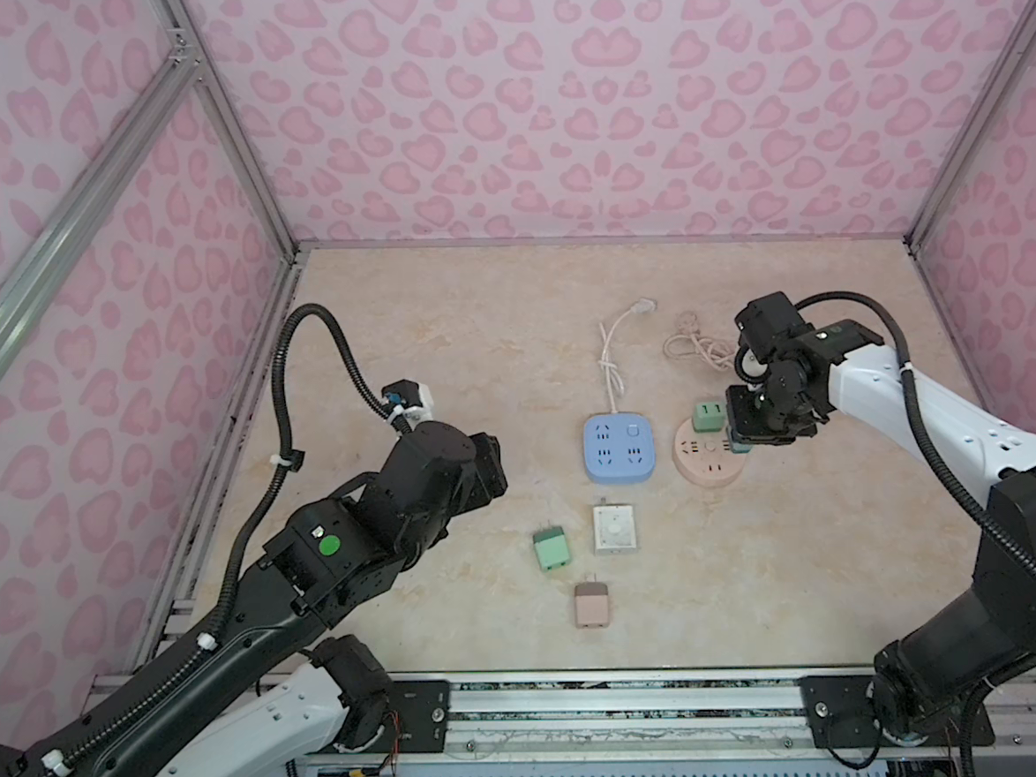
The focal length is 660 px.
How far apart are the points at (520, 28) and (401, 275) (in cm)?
49.1
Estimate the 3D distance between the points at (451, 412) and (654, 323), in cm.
36.3
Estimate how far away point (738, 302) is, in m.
1.142
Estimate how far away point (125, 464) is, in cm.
84.4
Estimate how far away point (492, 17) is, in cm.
95.0
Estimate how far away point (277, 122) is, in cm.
107.0
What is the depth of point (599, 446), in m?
0.933
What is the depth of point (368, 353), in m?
1.084
